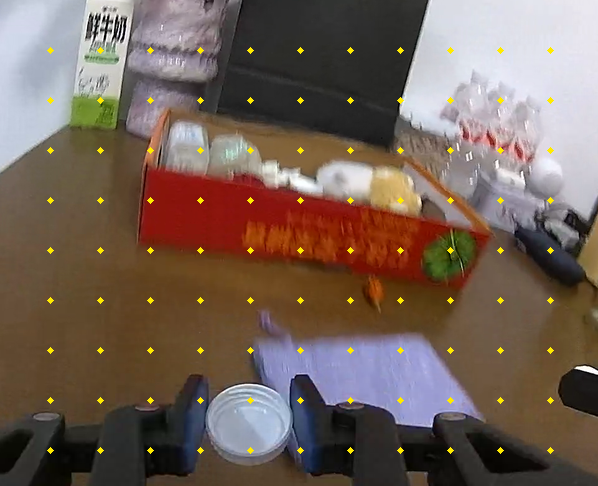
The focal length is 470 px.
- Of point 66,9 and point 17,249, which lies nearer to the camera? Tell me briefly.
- Point 17,249 is in front.
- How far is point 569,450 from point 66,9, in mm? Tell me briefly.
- I get 868 mm.
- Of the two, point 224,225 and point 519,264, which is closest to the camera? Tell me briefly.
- Point 224,225, I think.
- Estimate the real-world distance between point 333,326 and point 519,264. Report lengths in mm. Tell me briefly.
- Close to 374 mm.
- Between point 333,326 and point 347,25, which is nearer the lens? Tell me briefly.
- Point 333,326 is closest.
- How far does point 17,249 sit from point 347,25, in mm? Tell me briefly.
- They're about 502 mm apart.
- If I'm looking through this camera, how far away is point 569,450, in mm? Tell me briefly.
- Depth: 276 mm.
